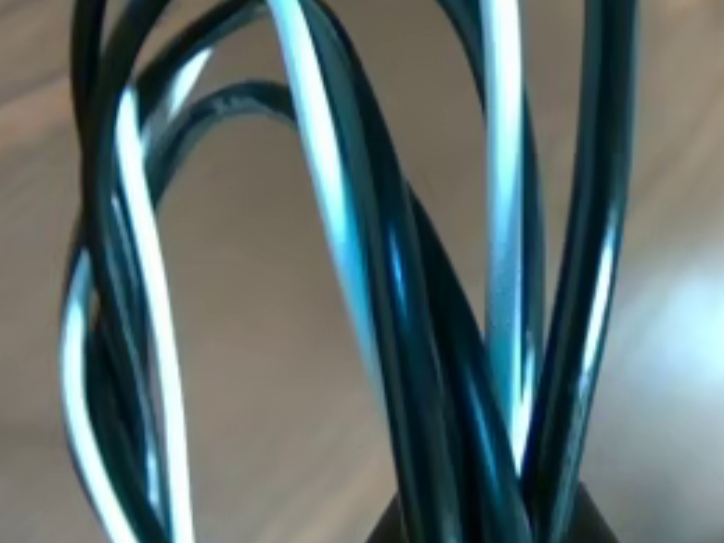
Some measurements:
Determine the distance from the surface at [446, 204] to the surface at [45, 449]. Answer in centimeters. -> Around 21.4 cm.
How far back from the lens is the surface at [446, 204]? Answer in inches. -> The surface at [446, 204] sits about 17.5 in away.
